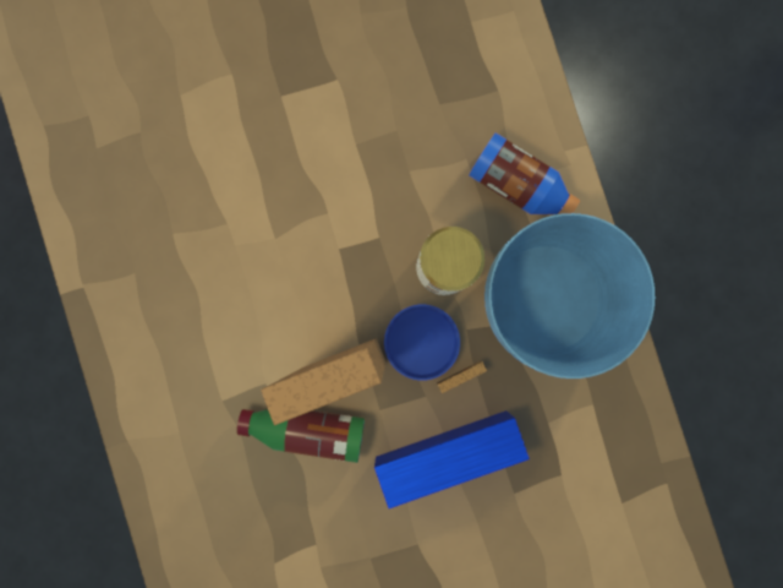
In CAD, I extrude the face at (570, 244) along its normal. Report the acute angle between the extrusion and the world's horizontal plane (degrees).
Approx. 22 deg

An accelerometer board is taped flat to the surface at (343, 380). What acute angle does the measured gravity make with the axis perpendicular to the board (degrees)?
Approx. 0 deg

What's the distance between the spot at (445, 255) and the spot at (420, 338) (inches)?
Approx. 6 inches

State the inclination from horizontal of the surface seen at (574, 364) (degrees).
Approx. 80 deg

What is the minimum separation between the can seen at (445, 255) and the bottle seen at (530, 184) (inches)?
Approx. 3 inches

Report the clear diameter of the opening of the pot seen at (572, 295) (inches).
Approx. 6 inches

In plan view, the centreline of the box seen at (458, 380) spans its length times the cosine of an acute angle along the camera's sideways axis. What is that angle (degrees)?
Approx. 27 deg

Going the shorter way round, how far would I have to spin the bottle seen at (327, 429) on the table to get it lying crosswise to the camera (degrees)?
Approx. 9 deg

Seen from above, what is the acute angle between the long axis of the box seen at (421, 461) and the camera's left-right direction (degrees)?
Approx. 19 deg

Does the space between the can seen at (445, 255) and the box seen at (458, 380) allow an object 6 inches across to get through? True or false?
False

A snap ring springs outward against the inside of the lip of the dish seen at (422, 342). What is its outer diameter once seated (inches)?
Approx. 3 inches

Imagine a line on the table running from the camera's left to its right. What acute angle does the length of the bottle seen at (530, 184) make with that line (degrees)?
Approx. 32 deg

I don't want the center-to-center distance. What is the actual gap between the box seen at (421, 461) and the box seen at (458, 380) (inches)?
Approx. 2 inches

